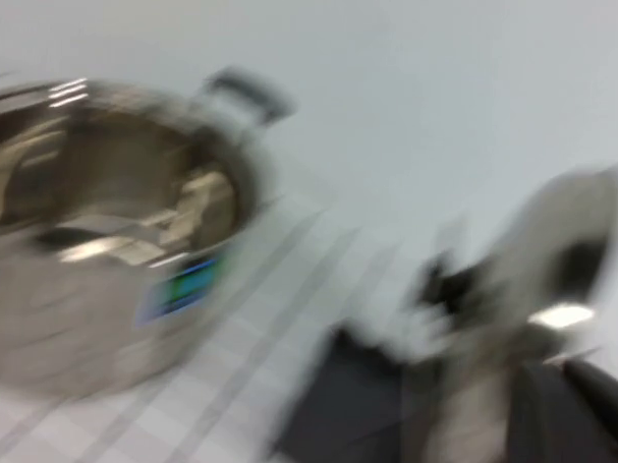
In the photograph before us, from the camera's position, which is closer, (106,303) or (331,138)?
(106,303)

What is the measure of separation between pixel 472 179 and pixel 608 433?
0.561 meters

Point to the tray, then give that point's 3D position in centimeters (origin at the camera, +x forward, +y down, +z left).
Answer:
[340, 415], at (47.4, 14.2, -2.4)

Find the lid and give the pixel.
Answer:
(564,238)

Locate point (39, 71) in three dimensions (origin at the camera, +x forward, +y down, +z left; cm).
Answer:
(73.7, -18.8, 31.7)

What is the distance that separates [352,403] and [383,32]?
0.346 m

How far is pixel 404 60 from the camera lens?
23.61 inches

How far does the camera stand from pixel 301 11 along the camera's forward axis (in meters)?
0.622

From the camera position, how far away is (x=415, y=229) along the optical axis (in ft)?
2.266

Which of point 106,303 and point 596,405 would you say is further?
point 106,303

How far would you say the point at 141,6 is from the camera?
701 mm

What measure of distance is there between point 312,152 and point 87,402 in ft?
1.242

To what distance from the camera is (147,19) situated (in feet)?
2.316

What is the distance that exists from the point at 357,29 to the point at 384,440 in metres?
0.381

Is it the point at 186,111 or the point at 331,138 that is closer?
the point at 186,111

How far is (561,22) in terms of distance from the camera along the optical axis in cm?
52.1

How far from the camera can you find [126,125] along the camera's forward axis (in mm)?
498

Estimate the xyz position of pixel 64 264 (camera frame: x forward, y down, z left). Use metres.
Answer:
(0.366, 0.019, 0.144)

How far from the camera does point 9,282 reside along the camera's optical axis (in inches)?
15.04
